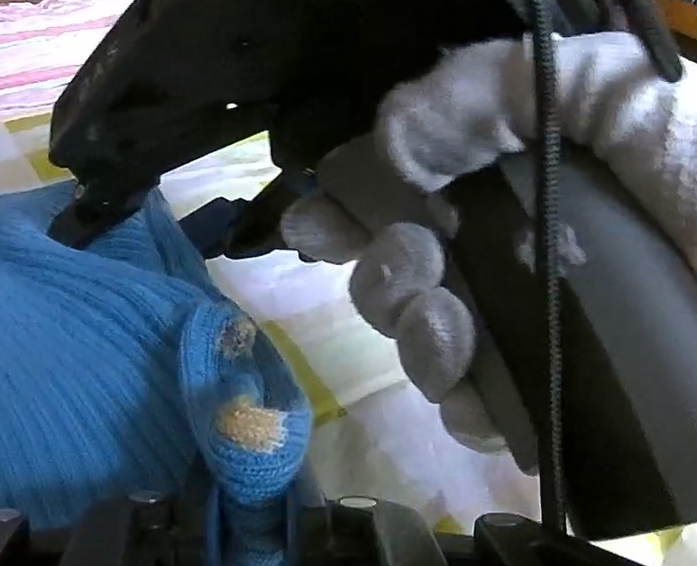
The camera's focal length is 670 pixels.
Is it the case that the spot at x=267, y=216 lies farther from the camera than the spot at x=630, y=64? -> yes
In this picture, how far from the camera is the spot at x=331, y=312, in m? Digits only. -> 0.296
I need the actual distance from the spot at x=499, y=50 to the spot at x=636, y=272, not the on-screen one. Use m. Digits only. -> 0.049
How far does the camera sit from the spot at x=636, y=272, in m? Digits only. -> 0.112
